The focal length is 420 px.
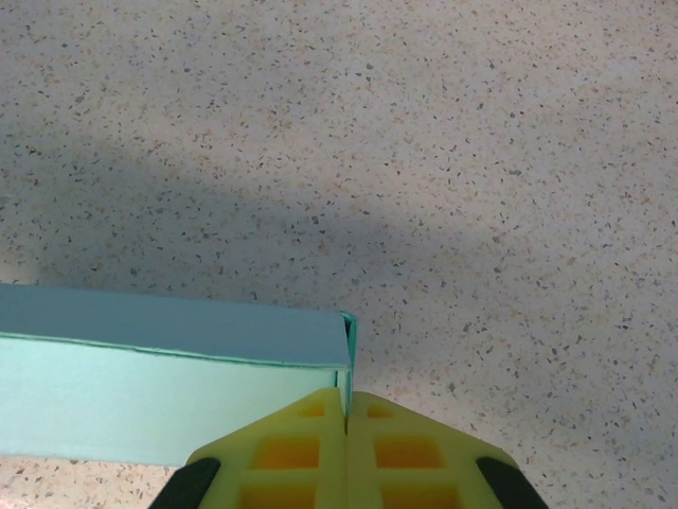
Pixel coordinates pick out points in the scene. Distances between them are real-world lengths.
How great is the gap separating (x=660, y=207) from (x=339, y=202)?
0.19 meters

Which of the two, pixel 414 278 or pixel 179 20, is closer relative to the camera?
pixel 414 278

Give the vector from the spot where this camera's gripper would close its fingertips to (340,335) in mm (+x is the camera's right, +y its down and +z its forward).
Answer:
(-1, -17, 2)

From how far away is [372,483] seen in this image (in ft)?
0.19

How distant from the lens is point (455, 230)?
0.755 feet

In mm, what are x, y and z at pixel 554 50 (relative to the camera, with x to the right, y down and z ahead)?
(140, -136, 268)

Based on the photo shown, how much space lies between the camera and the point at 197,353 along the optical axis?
0.08 meters

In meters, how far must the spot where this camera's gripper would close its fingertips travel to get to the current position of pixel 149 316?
0.05

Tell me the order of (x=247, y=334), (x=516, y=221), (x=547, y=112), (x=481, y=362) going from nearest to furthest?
1. (x=247, y=334)
2. (x=481, y=362)
3. (x=516, y=221)
4. (x=547, y=112)

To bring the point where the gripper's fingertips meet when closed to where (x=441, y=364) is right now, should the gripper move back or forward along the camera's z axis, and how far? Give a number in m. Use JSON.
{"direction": "forward", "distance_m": 0.118}

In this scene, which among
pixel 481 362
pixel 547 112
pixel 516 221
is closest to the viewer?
pixel 481 362

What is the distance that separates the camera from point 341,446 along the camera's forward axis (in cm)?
6.7

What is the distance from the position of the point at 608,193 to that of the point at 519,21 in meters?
0.13

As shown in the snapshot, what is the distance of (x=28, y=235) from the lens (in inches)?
8.44

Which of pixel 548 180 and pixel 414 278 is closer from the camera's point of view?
pixel 414 278

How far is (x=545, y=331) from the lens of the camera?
0.22 metres

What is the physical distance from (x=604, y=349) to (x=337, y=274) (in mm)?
147

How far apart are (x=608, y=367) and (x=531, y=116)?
151mm

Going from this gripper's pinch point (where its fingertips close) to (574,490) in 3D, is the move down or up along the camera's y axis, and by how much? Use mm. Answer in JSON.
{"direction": "down", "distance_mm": 78}

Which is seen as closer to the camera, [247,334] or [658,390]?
[247,334]

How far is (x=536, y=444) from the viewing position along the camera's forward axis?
0.668 ft

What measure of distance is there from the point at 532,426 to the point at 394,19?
0.25 m

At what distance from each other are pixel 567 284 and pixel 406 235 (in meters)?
0.09

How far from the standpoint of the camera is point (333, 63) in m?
0.25

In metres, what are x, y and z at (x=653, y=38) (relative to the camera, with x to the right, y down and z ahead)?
(0.209, -0.147, 0.275)

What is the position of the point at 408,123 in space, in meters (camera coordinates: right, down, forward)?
(0.040, -0.080, 0.246)

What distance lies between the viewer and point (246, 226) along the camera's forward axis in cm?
22.3
